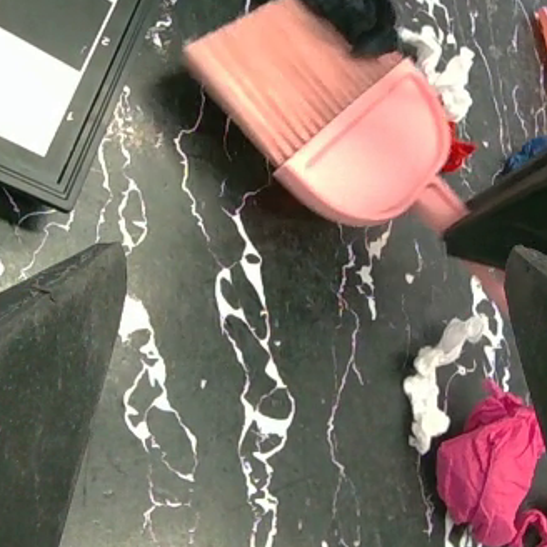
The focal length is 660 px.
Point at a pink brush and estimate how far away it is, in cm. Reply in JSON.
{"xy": [352, 129], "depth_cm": 30.1}
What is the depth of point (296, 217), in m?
0.307
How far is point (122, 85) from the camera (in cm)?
24.6
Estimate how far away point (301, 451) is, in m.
0.272
